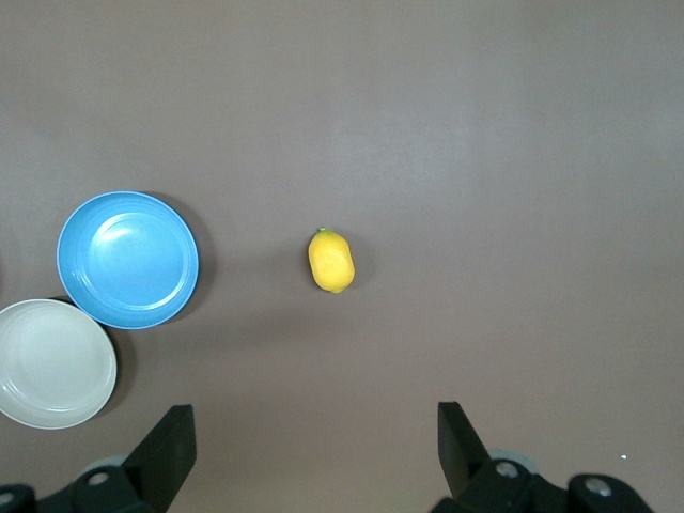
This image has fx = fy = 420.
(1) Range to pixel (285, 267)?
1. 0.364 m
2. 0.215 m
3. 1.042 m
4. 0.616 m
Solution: 4. 0.616 m
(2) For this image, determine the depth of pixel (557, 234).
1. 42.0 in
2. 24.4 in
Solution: 2. 24.4 in
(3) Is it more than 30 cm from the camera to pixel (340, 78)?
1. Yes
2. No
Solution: 1. Yes
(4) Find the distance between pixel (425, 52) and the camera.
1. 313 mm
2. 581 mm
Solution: 2. 581 mm
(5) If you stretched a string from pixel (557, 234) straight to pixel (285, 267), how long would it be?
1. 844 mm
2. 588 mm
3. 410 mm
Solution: 3. 410 mm
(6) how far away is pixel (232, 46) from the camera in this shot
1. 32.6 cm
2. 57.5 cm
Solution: 2. 57.5 cm
